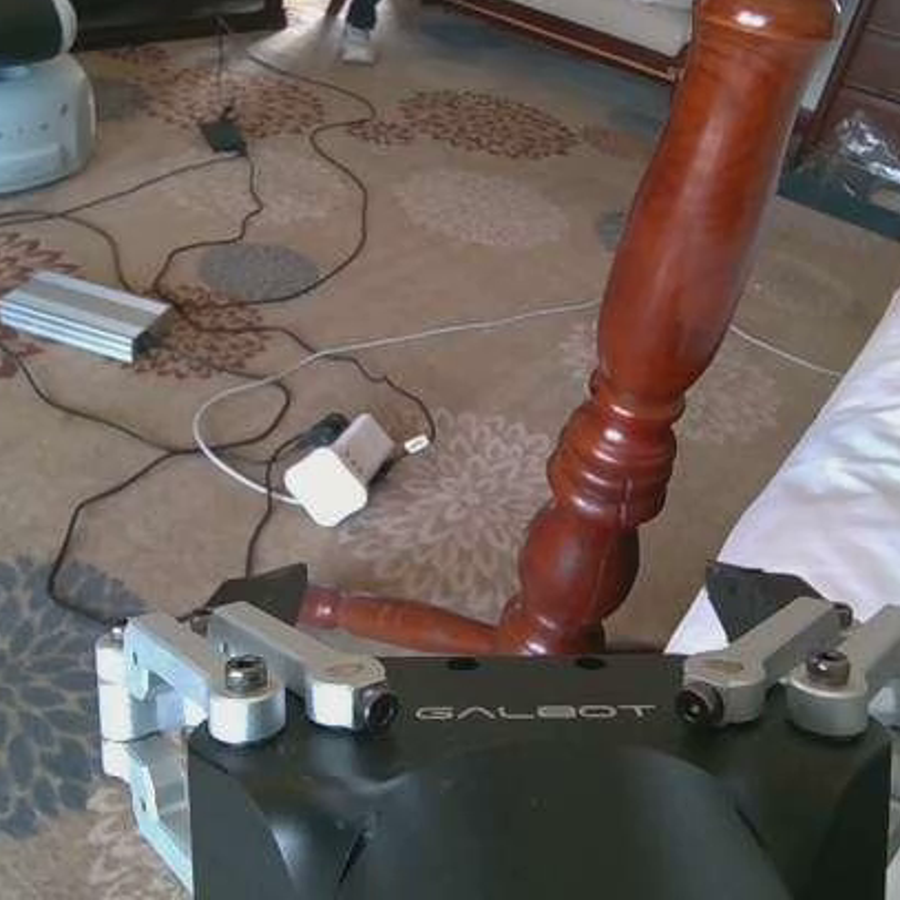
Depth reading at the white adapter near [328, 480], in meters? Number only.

1.22

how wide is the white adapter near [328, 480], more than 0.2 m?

no

